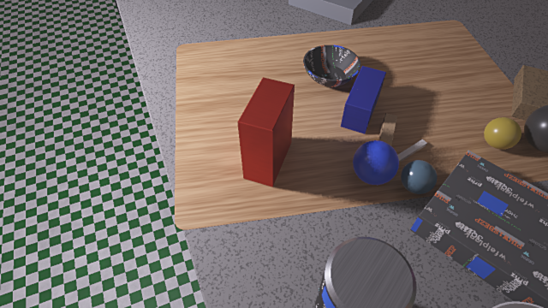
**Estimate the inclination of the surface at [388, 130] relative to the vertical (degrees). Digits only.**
90

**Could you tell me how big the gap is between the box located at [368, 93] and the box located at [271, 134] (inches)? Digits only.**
3

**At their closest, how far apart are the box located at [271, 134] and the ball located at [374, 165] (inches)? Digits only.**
4

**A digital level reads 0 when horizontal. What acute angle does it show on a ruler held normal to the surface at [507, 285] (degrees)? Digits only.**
0

